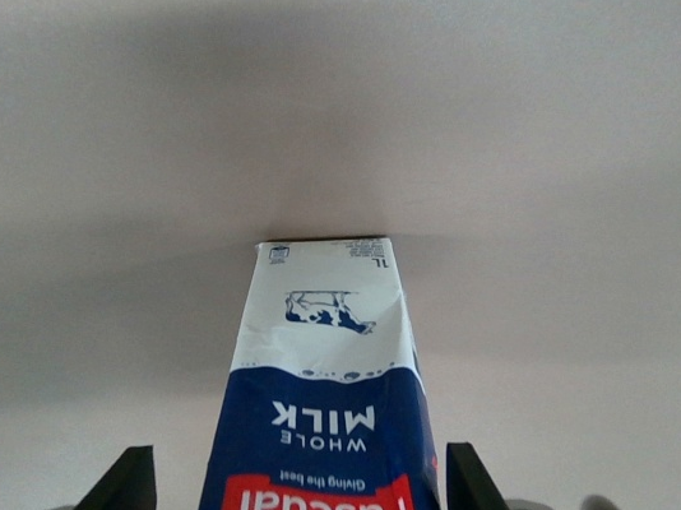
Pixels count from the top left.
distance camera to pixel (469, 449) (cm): 14.0
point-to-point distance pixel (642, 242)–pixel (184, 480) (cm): 35.5
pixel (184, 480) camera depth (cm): 37.2
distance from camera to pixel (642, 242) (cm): 28.2
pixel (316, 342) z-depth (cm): 20.2
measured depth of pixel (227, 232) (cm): 27.5
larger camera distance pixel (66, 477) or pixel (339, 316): pixel (66, 477)
